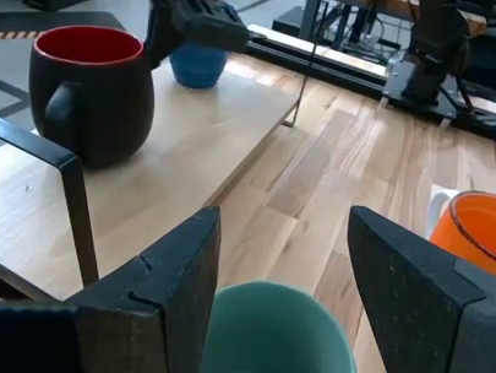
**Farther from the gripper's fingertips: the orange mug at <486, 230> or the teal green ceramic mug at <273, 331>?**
The orange mug

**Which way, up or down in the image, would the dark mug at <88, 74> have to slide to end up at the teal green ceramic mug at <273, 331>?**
Down

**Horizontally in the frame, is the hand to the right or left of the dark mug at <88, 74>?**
Right

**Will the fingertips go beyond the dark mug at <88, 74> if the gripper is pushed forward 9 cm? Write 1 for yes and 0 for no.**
0

